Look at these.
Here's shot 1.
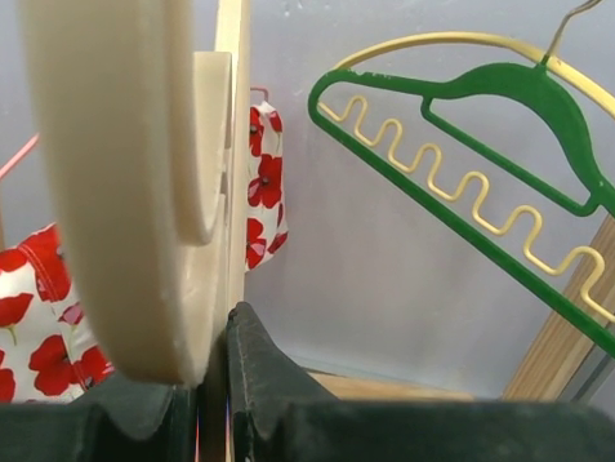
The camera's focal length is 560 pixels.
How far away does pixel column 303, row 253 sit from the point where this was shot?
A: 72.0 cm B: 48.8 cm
A
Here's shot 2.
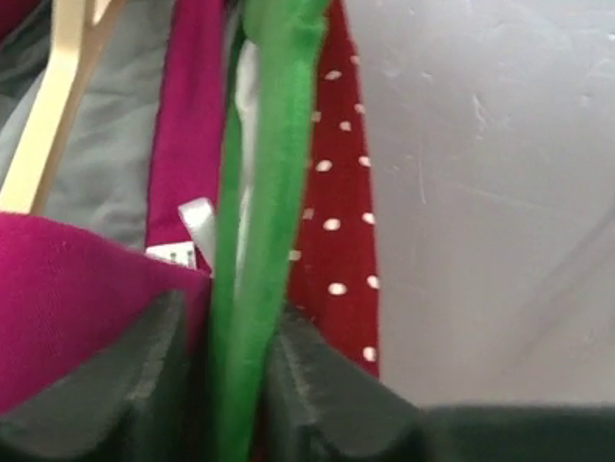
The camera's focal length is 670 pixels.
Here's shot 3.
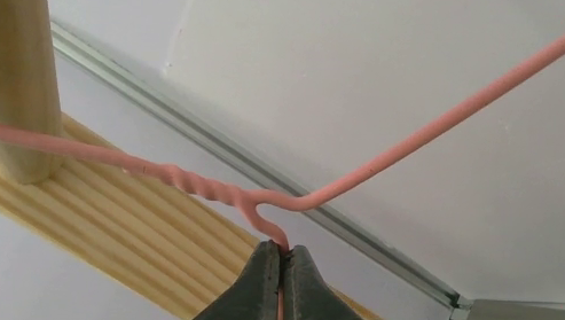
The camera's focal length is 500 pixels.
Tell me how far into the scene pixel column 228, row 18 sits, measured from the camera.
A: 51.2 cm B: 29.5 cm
A
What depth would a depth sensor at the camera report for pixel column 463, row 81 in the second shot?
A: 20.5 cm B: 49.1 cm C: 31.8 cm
C
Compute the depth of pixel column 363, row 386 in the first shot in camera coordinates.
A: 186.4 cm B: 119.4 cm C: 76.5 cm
C
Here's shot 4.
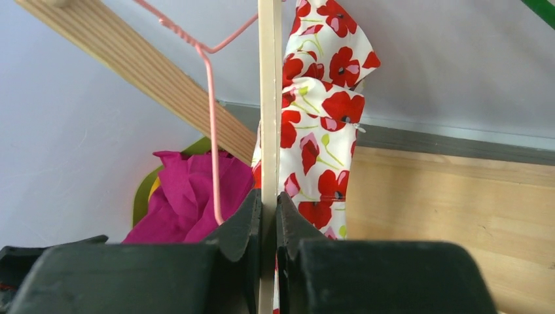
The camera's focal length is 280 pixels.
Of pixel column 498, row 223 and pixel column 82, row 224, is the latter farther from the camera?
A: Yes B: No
A
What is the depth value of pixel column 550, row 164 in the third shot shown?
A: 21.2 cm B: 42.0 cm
B
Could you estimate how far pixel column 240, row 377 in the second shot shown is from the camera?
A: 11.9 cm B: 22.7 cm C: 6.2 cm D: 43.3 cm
A
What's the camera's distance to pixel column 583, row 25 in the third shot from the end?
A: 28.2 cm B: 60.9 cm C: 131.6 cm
A
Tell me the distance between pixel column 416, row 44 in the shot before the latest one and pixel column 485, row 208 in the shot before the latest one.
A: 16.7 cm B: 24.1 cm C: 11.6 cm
B
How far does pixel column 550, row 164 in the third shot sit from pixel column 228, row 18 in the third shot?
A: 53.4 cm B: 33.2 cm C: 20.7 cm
B
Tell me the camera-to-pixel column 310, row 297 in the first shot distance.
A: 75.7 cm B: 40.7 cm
A
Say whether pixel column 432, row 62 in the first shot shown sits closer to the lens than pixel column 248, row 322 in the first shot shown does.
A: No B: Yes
A
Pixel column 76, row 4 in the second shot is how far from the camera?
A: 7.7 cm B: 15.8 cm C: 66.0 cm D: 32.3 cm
B
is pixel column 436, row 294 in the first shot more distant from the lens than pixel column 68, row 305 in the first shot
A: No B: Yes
B
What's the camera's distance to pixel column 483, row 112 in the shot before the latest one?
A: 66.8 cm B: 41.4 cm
B
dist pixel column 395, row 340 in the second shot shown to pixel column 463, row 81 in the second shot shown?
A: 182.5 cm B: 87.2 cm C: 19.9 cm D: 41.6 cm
C
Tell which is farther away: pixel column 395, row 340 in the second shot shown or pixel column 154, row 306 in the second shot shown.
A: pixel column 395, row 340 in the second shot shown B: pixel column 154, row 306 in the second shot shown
A
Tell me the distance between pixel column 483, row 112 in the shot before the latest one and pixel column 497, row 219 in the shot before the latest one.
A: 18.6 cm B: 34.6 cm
A
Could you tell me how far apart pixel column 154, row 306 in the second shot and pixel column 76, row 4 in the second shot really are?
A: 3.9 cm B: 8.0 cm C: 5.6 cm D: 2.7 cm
B
